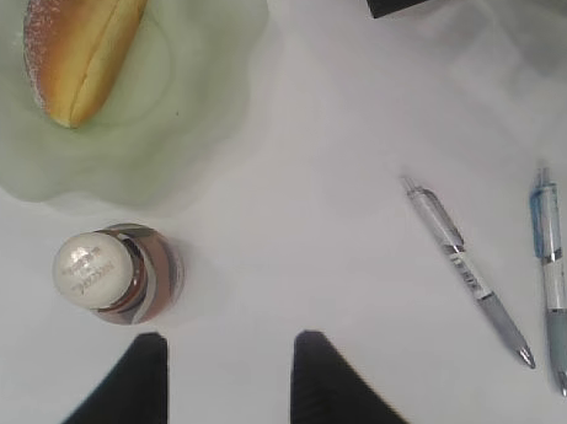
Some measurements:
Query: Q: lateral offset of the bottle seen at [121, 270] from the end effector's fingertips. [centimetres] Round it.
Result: 4cm to the left
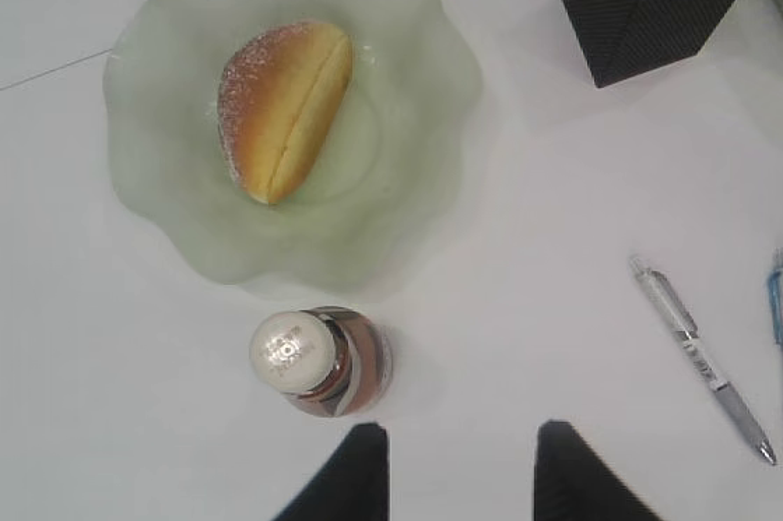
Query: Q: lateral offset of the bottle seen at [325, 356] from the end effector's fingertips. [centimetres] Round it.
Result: 5cm to the left
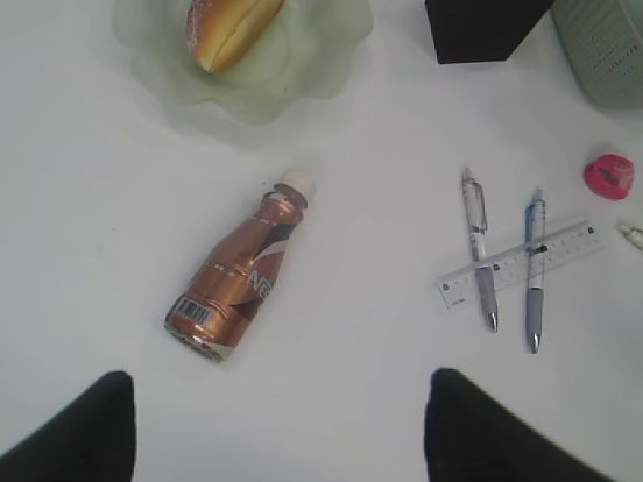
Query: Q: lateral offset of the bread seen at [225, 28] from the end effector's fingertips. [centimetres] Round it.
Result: 4cm to the left
